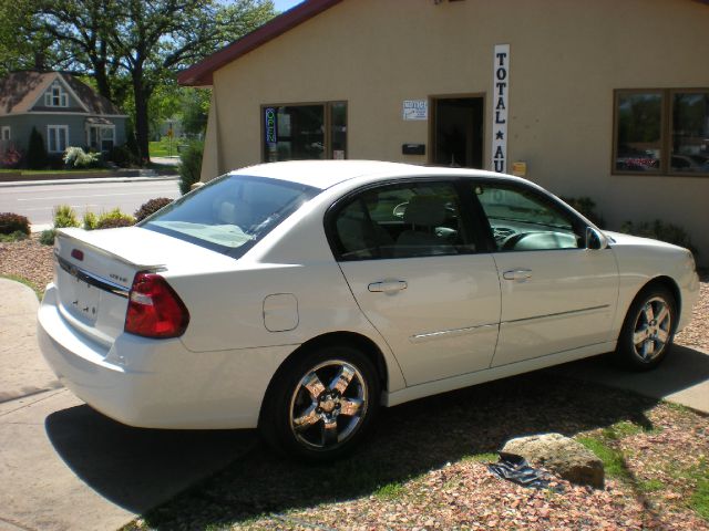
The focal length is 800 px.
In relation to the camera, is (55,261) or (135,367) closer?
(135,367)

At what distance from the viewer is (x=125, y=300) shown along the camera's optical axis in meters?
3.89

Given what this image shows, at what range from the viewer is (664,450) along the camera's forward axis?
457 cm

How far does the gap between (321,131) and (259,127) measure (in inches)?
55.6

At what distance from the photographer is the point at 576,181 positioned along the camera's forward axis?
37.7 ft

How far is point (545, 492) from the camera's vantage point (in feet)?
12.9

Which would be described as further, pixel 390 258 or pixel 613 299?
pixel 613 299

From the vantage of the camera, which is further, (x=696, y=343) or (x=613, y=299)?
(x=696, y=343)

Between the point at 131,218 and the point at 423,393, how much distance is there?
31.5 ft

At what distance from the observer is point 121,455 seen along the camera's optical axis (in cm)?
439

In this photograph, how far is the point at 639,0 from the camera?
10.7m

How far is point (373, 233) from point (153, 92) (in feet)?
181

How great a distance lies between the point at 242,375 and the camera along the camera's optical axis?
12.8 ft

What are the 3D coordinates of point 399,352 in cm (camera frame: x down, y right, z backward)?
(49, 25, -445)

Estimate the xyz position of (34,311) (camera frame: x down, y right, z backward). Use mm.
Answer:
(439, -3055, -7602)

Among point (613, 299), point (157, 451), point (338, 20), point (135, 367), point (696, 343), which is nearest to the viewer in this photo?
point (135, 367)

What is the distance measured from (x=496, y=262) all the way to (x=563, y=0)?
7631 mm

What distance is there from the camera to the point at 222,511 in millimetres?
3762

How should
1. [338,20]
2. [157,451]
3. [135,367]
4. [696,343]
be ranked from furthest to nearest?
[338,20] → [696,343] → [157,451] → [135,367]

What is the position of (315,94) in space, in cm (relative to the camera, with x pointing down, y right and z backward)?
(-291, -67, -1352)

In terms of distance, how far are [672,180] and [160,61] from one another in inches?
1809

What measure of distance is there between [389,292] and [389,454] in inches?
35.9

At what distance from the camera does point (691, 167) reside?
10578mm
